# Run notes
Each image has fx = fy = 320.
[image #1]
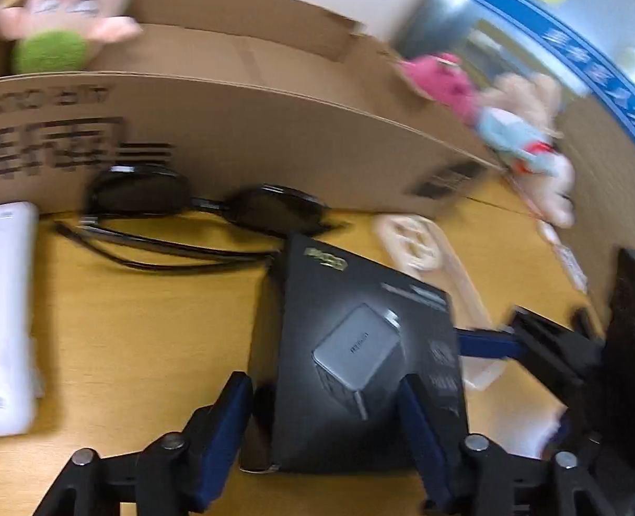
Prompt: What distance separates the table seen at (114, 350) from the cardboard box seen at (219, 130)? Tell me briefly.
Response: I'd say 10.5cm.

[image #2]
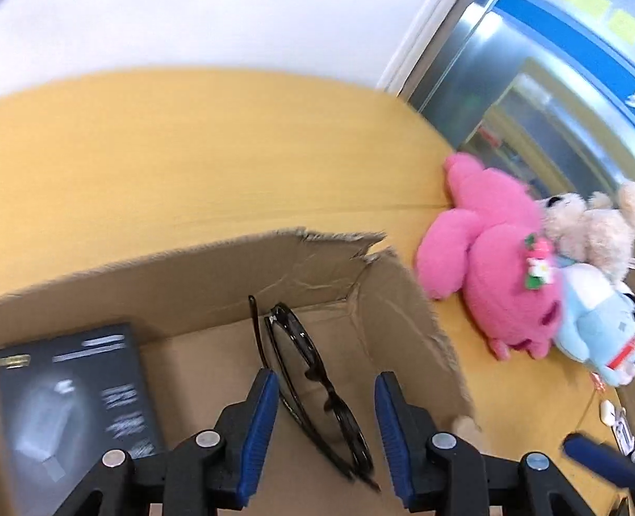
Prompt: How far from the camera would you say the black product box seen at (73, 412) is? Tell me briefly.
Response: It's about 11.8cm away.

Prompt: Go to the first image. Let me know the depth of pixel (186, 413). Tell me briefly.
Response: Roughly 11.4cm from the viewpoint.

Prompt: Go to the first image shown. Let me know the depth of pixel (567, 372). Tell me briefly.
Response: About 15.1cm from the camera.

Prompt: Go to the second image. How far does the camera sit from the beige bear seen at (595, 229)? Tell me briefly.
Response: The camera is 30.6cm from the beige bear seen at (595, 229).

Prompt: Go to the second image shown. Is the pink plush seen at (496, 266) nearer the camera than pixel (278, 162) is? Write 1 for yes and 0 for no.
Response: 1

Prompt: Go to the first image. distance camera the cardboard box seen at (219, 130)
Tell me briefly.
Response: The camera is 13.1cm from the cardboard box seen at (219, 130).

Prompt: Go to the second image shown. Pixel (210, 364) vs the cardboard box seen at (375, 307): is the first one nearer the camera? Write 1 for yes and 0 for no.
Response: 1

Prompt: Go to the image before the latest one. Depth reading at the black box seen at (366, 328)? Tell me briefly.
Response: That's 14.1cm.

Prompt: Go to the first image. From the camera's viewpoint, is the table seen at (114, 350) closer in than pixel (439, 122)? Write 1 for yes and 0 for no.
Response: 1

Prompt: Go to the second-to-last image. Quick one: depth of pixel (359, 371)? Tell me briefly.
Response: Looks like 12.6cm.

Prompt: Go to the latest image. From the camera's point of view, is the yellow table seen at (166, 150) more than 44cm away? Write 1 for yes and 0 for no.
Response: 0

